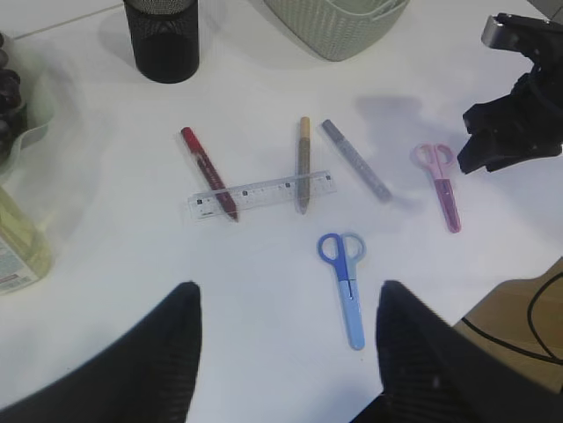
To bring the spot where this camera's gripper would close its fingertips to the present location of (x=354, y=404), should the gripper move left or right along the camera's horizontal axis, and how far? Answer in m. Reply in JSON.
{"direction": "right", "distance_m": 0.066}

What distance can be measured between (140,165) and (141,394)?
439mm

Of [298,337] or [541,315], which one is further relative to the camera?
[541,315]

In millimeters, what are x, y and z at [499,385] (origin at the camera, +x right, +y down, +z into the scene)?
(35, 31, 71)

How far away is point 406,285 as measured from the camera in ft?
1.538

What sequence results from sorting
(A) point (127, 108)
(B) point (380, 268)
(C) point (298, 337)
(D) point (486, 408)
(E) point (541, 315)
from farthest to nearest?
(E) point (541, 315), (A) point (127, 108), (B) point (380, 268), (C) point (298, 337), (D) point (486, 408)

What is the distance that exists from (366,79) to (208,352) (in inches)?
15.98

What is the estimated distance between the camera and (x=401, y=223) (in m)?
0.502

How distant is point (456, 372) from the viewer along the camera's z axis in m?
0.076

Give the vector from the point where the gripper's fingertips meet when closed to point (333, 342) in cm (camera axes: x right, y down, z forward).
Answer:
(4.9, 11.1, 30.9)

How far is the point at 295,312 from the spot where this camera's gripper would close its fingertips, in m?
0.328

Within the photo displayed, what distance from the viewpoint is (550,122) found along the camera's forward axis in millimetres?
358

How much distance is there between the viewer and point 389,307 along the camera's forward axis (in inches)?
4.18

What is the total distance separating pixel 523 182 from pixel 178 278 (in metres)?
0.442

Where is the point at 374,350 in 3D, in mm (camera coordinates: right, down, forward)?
(92, 152, 433)

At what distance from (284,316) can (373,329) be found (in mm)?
92

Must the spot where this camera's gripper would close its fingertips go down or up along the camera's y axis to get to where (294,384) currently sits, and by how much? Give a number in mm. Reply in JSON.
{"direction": "down", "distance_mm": 143}

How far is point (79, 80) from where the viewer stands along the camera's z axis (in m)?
0.526

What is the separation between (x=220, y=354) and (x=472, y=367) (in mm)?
363

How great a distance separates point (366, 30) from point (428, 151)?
17.3 cm

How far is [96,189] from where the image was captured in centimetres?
46.5

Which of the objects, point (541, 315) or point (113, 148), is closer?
point (113, 148)

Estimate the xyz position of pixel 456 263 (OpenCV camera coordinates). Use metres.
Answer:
(0.197, 0.074, 0.490)

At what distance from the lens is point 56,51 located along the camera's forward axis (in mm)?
540

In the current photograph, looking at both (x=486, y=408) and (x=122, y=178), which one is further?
(x=122, y=178)

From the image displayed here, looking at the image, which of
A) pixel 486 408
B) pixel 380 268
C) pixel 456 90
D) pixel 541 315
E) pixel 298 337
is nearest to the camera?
pixel 486 408

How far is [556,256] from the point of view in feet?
1.689
